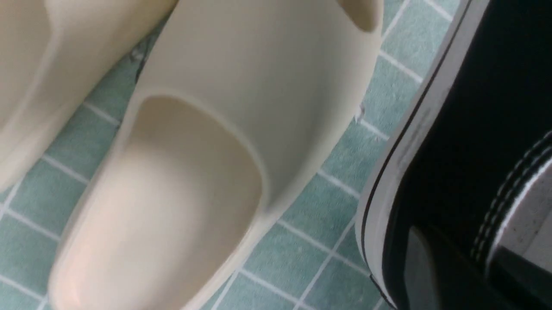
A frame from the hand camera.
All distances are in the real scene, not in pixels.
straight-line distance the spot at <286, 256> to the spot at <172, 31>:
15.9 cm.
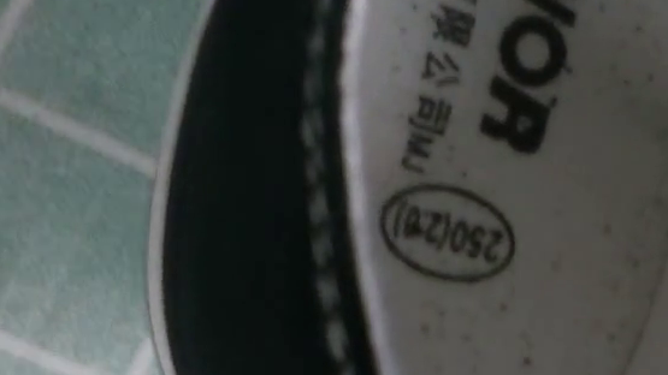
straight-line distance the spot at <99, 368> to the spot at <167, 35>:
6.5 cm.
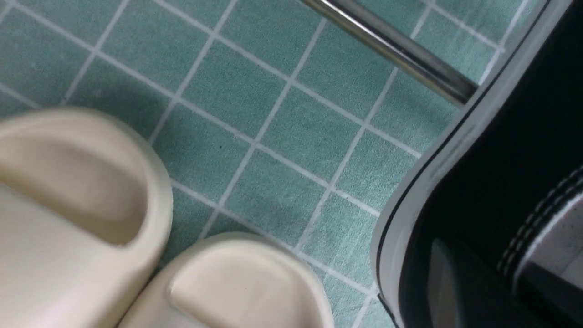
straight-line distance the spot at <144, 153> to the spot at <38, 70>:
7.7 cm.
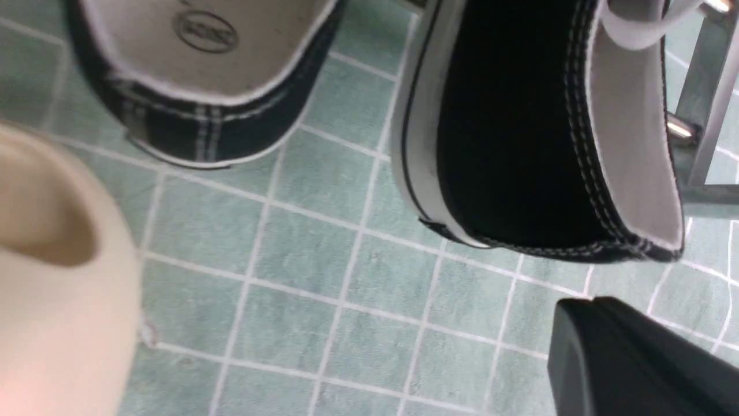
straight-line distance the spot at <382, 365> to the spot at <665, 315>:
18.5 cm.
